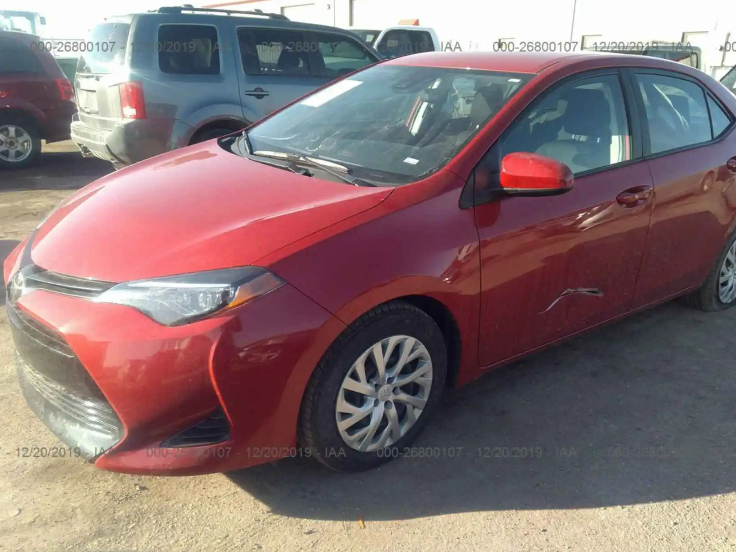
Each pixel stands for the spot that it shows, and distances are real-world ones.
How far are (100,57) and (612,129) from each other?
5554 mm

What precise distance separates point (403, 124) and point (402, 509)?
5.80 feet

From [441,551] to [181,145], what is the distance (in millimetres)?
5155

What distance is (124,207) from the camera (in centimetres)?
279

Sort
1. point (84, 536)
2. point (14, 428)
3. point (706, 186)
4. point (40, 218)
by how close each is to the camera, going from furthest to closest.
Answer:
point (40, 218) → point (706, 186) → point (14, 428) → point (84, 536)

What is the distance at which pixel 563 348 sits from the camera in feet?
12.9

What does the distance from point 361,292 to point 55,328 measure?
3.51ft

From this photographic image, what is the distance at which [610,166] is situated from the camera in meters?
3.32

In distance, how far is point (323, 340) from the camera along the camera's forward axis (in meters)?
2.35

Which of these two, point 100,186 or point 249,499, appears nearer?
point 249,499

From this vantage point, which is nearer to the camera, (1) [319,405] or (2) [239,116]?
(1) [319,405]

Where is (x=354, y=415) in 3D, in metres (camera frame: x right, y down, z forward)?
(-0.05, 0.54, 2.58)

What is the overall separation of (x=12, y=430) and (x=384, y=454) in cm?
167

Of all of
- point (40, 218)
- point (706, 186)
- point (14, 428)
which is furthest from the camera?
point (40, 218)

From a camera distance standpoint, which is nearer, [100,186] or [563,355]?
[100,186]

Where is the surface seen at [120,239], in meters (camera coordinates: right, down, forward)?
(-0.94, -0.14, 2.52)

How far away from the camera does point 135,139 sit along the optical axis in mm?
6396

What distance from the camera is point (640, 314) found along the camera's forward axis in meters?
4.45

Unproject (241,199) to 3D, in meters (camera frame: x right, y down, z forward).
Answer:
(-0.52, -0.31, 2.72)

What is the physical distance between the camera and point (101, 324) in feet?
7.30

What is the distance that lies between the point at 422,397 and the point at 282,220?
965 millimetres

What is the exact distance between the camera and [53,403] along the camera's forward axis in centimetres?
248

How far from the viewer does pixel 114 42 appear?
22.1 ft
